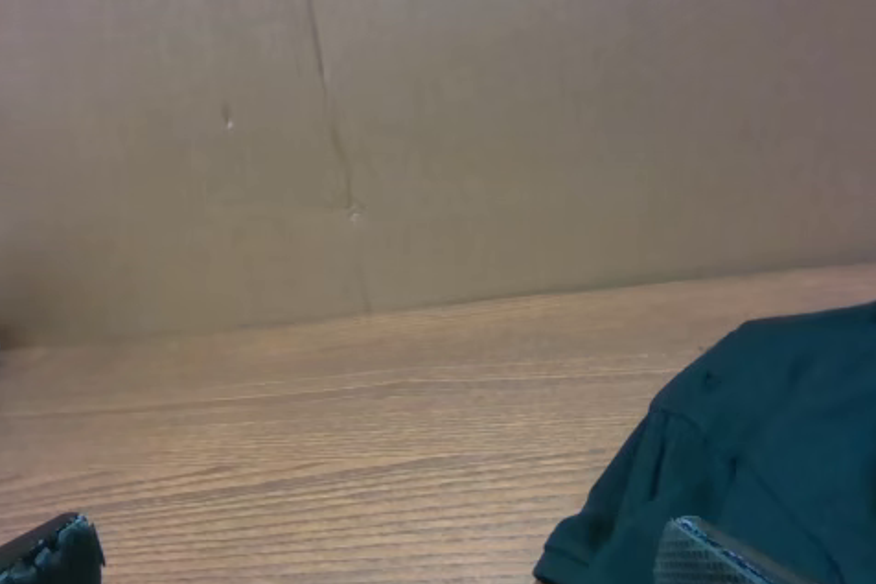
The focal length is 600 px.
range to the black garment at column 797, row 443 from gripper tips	32.3cm
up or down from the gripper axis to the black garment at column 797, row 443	down
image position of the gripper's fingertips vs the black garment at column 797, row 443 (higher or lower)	lower
